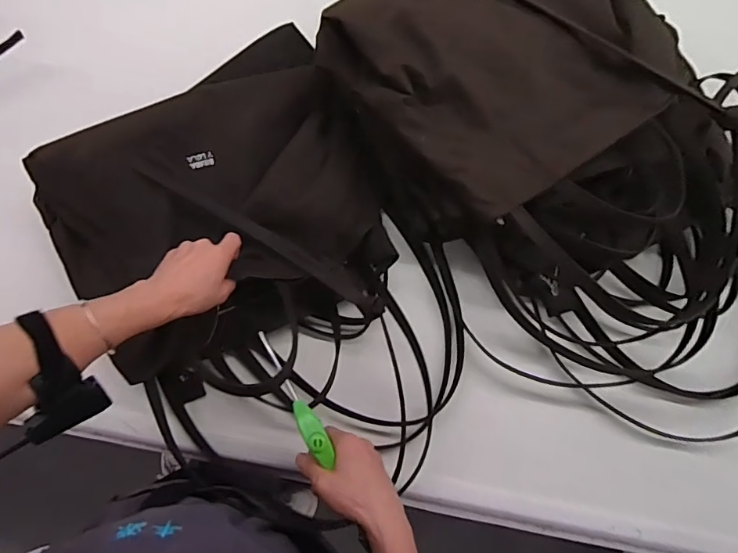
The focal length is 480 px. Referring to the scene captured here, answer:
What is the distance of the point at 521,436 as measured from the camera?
2.056ft

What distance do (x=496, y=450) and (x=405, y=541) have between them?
229 mm

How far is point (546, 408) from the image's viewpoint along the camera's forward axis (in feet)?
2.059

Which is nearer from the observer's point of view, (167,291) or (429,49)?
(167,291)

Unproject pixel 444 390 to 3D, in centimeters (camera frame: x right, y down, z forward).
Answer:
(8.7, 13.8, 59.5)

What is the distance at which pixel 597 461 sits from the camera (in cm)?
62.4

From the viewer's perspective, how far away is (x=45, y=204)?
0.530 metres

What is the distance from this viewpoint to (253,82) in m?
0.595

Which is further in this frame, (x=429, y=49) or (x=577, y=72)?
(x=577, y=72)

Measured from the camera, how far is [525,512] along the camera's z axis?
608 mm

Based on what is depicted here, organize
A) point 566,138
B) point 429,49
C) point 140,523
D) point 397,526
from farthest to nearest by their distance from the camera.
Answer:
point 566,138 > point 429,49 > point 397,526 > point 140,523

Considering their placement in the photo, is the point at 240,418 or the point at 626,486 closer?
the point at 240,418

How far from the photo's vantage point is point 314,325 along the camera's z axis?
582 millimetres

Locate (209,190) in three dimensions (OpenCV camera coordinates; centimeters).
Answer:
(-20.6, -11.0, 59.3)

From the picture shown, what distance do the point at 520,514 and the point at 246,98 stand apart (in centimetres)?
61.8

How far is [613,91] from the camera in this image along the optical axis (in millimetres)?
606

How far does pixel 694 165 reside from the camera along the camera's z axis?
65.6 cm

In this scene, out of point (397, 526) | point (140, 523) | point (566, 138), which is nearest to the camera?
point (140, 523)

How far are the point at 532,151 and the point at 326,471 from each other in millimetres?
420

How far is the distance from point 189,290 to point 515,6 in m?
0.507

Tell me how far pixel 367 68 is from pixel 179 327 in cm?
35.6

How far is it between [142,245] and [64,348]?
189 millimetres

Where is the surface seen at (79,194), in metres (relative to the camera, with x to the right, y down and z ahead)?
(-0.336, -0.095, 0.518)
